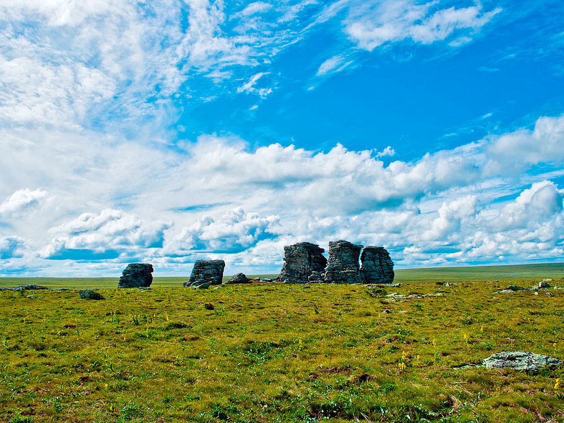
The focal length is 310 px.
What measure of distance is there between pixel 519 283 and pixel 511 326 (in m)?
43.9

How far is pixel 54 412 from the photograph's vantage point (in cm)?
1514

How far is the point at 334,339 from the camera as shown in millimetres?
27808

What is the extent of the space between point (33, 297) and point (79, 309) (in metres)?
20.5

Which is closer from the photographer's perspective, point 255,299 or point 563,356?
point 563,356

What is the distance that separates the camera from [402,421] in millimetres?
14128

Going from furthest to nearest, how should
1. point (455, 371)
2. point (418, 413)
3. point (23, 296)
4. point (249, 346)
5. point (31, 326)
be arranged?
point (23, 296) > point (31, 326) > point (249, 346) > point (455, 371) > point (418, 413)

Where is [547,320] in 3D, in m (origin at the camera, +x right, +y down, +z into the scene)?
(25.39, 10.49, 29.43)

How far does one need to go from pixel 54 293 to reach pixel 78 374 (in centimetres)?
4975

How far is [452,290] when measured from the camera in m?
56.5

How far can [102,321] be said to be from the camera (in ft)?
112

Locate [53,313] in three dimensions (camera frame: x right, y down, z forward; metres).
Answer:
(-28.74, 12.93, 38.58)

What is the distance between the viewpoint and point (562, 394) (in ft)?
48.2

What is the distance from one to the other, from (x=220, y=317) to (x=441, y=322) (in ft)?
79.5

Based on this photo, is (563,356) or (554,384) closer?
(554,384)

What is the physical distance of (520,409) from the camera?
1389cm

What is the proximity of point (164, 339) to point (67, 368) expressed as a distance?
8.48 metres

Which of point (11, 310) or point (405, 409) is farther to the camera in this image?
point (11, 310)

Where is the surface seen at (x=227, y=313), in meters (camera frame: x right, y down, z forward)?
(-6.93, 13.09, 39.07)

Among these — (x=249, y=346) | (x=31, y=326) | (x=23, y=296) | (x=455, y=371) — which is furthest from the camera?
(x=23, y=296)

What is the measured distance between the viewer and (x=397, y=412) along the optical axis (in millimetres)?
14722

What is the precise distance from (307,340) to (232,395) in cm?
1158

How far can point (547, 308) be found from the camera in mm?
34523
